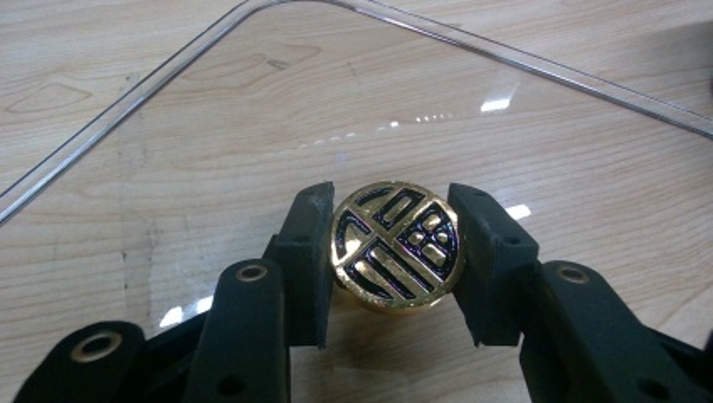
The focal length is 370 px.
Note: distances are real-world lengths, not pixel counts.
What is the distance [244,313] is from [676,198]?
0.511 feet

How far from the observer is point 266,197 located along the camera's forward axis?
0.427 ft

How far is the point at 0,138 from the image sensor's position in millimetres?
141

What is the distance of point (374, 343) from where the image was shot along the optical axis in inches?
4.18

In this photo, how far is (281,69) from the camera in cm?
16.4

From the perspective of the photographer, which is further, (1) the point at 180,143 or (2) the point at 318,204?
(1) the point at 180,143

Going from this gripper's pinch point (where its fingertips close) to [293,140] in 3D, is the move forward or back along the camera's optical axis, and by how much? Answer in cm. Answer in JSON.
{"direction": "forward", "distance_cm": 3.0}

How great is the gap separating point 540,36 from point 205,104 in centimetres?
16.2

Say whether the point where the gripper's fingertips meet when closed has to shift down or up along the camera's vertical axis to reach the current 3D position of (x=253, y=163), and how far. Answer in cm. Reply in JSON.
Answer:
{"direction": "up", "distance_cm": 2.2}

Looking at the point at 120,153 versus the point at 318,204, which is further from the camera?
the point at 120,153

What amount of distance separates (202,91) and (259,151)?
0.04m

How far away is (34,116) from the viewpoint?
0.15 meters

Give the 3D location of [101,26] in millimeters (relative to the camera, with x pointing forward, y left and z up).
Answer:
(178, 125, 87)

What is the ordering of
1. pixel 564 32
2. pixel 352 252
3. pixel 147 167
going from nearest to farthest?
pixel 352 252, pixel 147 167, pixel 564 32

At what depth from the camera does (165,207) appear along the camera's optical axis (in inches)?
5.02

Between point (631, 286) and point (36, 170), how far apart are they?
0.21 metres

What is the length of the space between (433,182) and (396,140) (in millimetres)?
23

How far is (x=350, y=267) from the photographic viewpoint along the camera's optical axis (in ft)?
0.27

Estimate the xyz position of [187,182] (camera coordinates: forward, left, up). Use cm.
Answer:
(13.3, 6.2, 0.7)

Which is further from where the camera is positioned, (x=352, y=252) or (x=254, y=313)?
(x=352, y=252)

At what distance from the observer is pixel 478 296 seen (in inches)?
3.14

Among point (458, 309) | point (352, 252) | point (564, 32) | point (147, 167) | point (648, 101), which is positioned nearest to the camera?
point (352, 252)

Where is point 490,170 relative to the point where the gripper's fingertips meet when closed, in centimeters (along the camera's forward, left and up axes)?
(2.5, -4.1, 1.9)

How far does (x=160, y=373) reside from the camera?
0.205 feet

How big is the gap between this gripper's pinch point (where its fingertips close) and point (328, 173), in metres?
0.04

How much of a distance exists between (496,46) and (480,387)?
15.1 cm

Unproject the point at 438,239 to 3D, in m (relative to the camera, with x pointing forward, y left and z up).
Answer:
(0.085, -0.019, -0.009)
